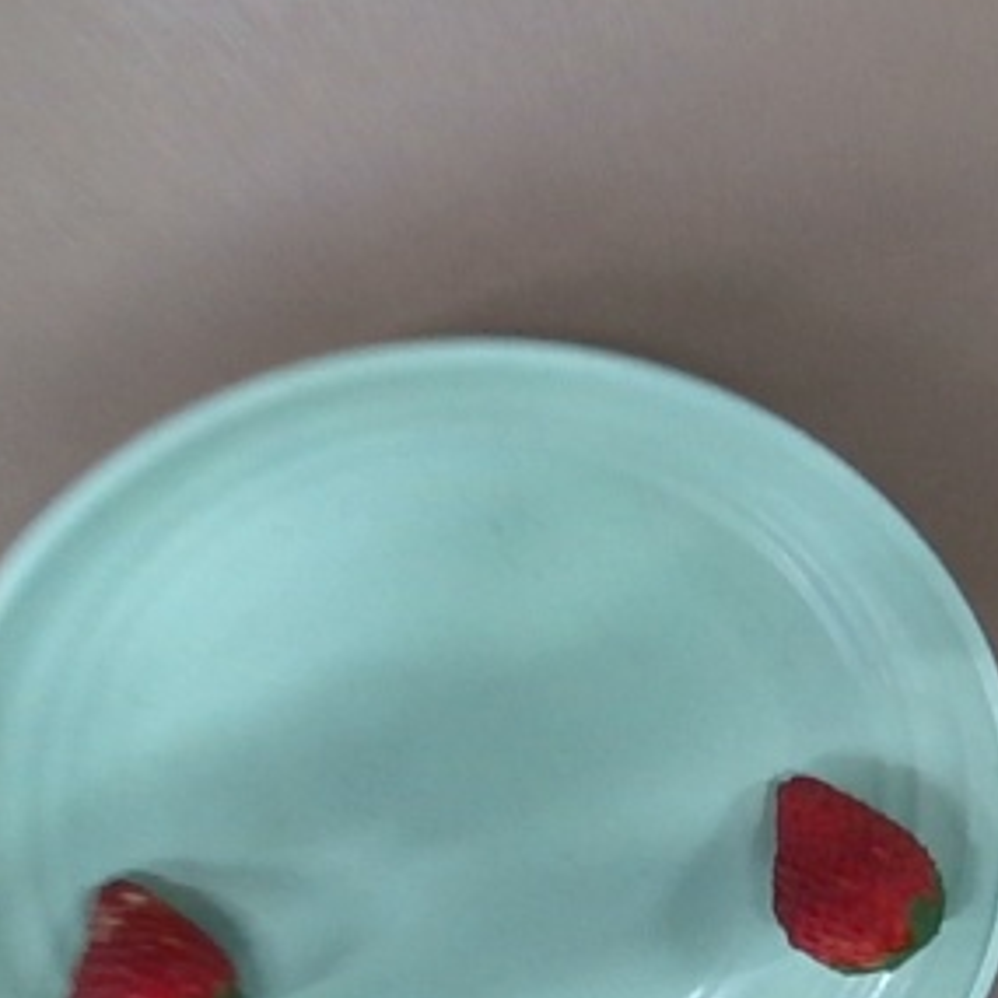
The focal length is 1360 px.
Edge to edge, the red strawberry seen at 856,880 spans 3 centimetres.
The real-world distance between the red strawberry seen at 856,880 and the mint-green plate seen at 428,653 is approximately 9 centimetres.
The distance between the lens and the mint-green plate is 25 centimetres.
